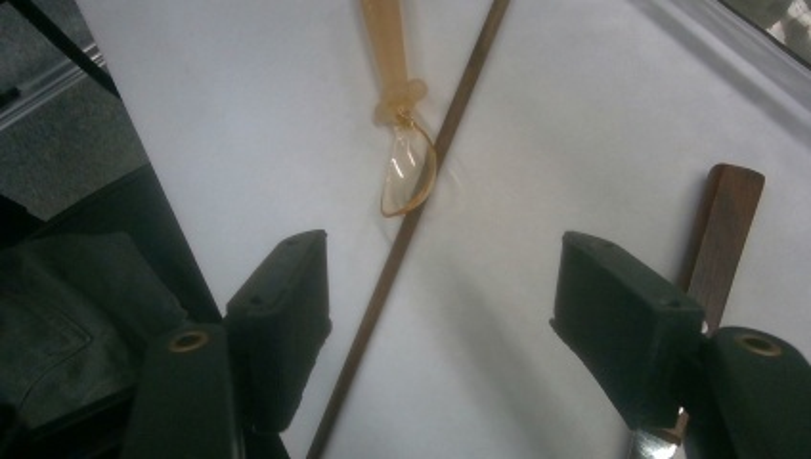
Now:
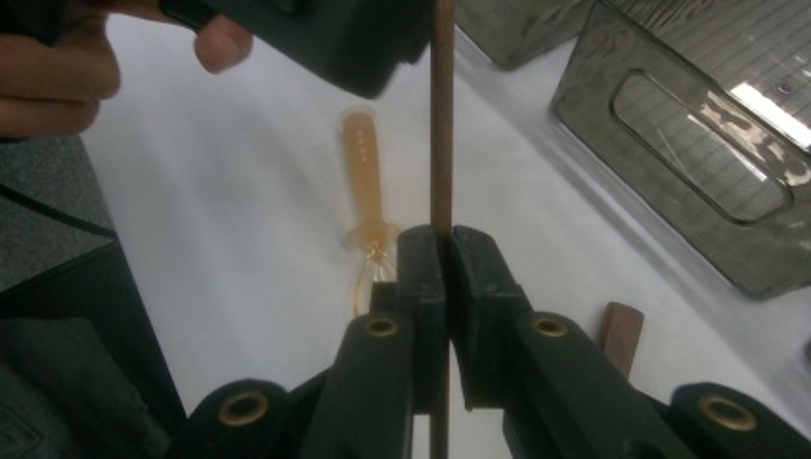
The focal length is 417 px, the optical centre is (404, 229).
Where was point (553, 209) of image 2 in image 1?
[637, 60]
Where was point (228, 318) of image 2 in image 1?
[254, 208]
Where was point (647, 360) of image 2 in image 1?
[766, 235]
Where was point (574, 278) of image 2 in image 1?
[666, 141]
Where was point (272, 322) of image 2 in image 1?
[302, 210]
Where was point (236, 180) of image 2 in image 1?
[252, 60]
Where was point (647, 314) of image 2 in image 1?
[767, 175]
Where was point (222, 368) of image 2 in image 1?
[252, 260]
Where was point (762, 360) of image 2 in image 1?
out of view
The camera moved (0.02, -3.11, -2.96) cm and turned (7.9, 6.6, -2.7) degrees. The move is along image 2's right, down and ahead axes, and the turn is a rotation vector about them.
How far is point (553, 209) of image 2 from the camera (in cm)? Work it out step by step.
Same point in image 1: (637, 60)
Lens distortion: small
Without the rotation = (637, 60) rotated by (-7.9, -6.6, 2.7) degrees = (575, 140)
Shift in y = 140 − 209 = -69 px
Pixels from centre = 140 − 229 = -89 px
Depth = (focal length × move down − pixels from centre × move ahead) / shift = (417 × (-3.11) − (-89) × (-2.96)) / (-69) = (-1296.87 − 263.44) / (-69) = -1560.31 / (-69) = 22.6 cm
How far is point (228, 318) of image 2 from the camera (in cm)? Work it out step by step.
Same point in image 1: (254, 208)
Lens distortion: small
Without the rotation = (254, 208) rotated by (-7.9, -6.6, 2.7) degrees = (197, 257)
Shift in y = 257 − 318 = -61 px
Pixels from centre = 257 − 229 = 28 px
Depth = (focal length × move down − pixels from centre × move ahead) / shift = (417 × (-3.11) − 28 × (-2.96)) / (-61) = (-1296.87 − (-82.88)) / (-61) = -1213.99 / (-61) = 19.9 cm
